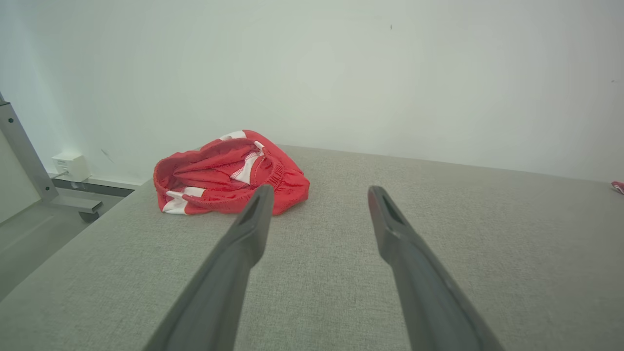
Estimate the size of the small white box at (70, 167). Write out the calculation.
True size: about 10.7 cm
Endpoints: (57, 172), (86, 162)
Size in pixels = sqrt((86 - 57)^2 + (172 - 162)^2) = 31 px
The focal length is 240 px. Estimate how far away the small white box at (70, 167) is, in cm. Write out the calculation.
Distance = focal length * true size / size in pixels = 240 * 10.7 / 31 = 82.8 cm
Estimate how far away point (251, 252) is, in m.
0.082
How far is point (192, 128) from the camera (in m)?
0.702
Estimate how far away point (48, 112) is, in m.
0.735
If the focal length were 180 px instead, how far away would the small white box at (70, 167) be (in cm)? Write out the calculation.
Distance = focal length * true size / size in pixels = 180 * 10.7 / 31 = 62.1 cm
